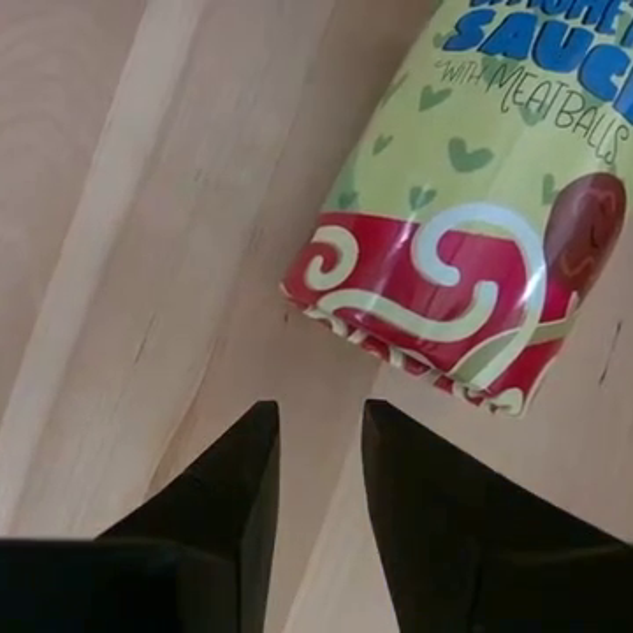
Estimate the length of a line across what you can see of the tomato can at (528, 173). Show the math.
Actual size ~ 5.9 cm
Opposite edges: (385, 94), (622, 226)
Size in pixels = sqrt((622 - 385)**2 + (226 - 94)**2) = 271 px
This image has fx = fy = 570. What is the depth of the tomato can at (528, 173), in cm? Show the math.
Depth = focal length * actual size / size in pixels = 570 * 5.9 / 271 = 12.4 cm
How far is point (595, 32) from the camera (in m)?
0.112
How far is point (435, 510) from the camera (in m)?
0.070
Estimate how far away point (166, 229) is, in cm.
15.8
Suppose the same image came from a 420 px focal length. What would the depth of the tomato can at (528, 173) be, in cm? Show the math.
Depth = focal length * actual size / size in pixels = 420 * 5.9 / 271 = 9.1 cm
